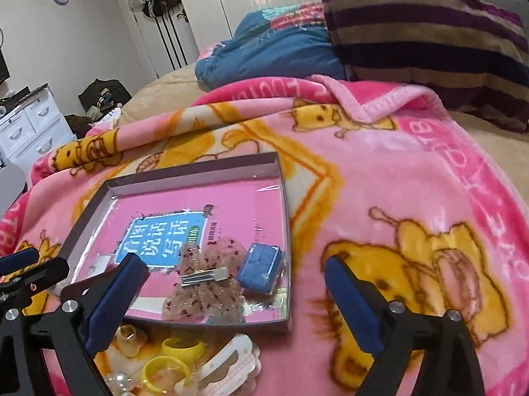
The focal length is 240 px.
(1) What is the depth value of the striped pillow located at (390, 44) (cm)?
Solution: Depth: 32.8 centimeters.
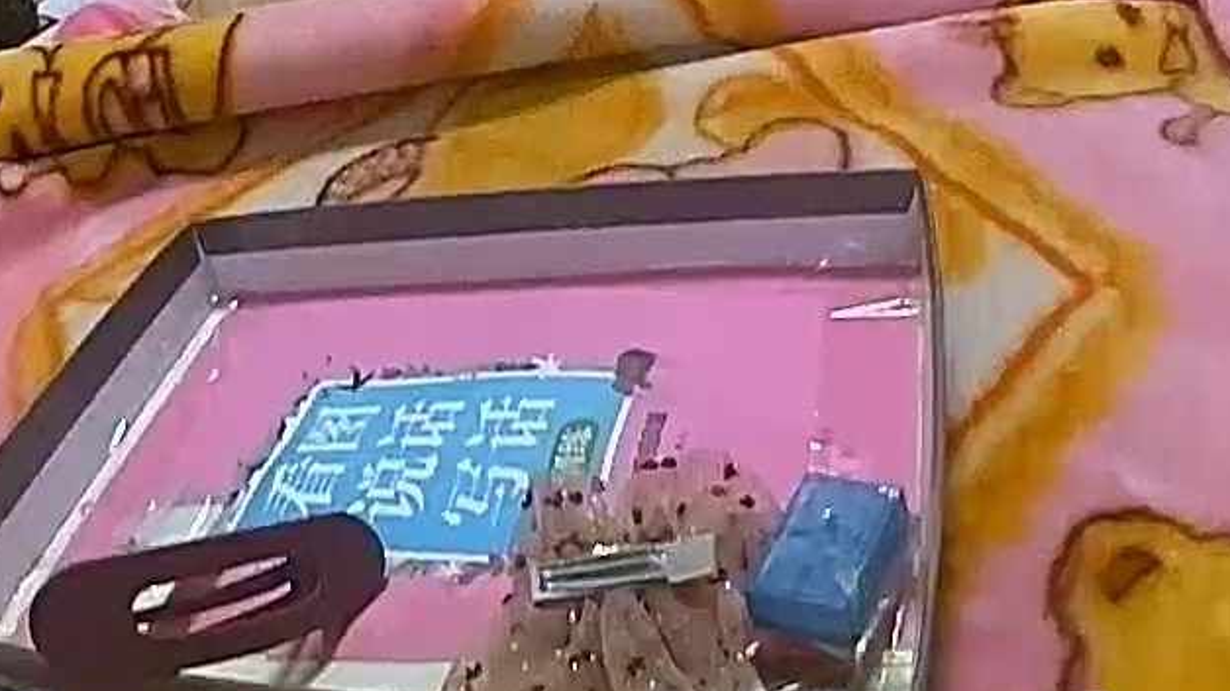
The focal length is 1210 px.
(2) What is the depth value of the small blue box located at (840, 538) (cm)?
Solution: Depth: 29.1 centimeters.
